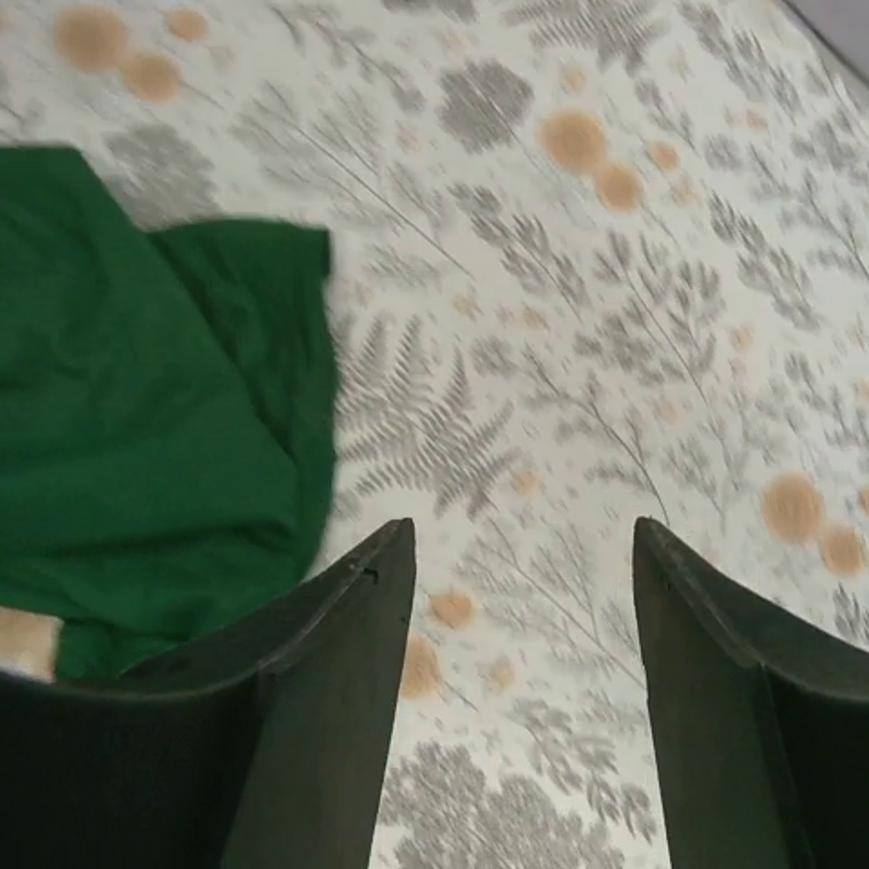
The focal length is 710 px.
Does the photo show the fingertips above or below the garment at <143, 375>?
The fingertips appear below the garment at <143, 375> in the photo.
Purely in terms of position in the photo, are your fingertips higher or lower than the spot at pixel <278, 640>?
The fingertips are higher in the photo.
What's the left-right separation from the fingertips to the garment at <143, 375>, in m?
It comes to 0.19 metres to the left.
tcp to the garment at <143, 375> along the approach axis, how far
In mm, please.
Looks like 170 millimetres.
